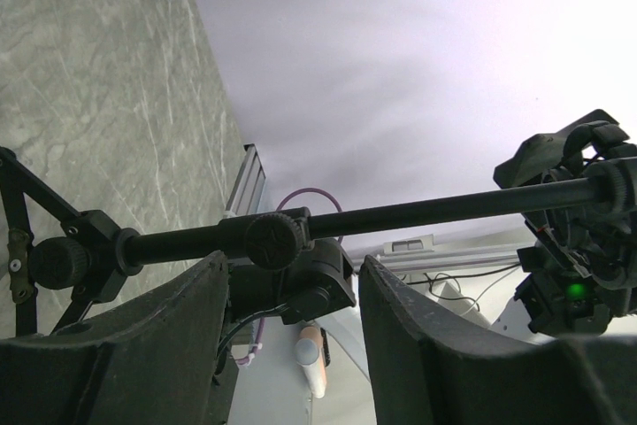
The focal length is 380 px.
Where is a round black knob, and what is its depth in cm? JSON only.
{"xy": [57, 258], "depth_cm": 17.1}
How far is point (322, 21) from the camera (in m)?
0.533
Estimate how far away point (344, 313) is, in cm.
41.7
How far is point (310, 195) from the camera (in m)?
0.719
